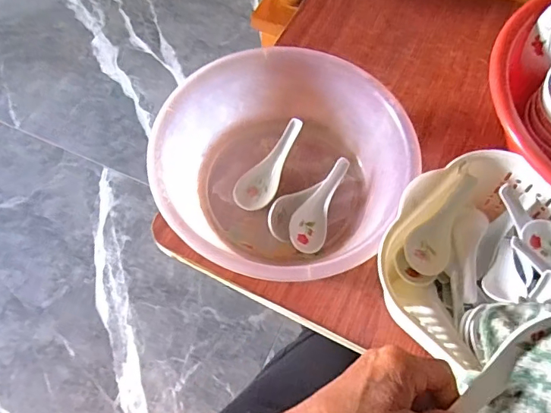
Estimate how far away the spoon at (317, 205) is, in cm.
54.2
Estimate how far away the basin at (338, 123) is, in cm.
54.0
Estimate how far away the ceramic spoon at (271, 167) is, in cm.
56.0
